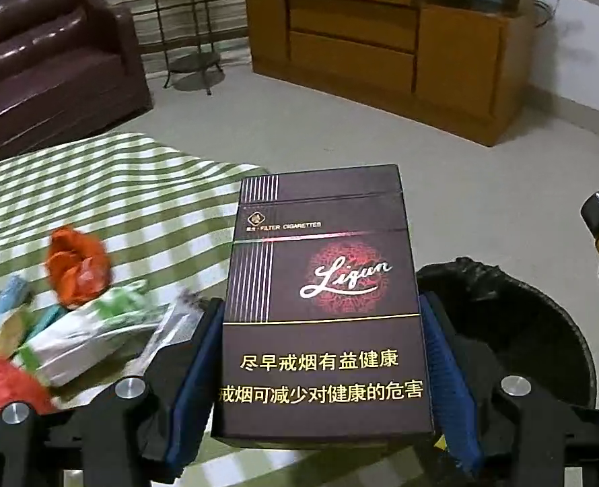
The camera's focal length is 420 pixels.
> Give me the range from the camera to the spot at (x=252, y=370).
The depth is 99 mm.
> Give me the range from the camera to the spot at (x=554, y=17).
The depth is 1182 mm.
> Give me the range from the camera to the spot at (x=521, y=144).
The depth is 1311 mm.
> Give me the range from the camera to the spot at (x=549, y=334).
The depth is 291 mm.
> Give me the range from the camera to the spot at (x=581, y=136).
The depth is 1332 mm.
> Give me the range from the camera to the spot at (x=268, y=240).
The depth is 115 mm.
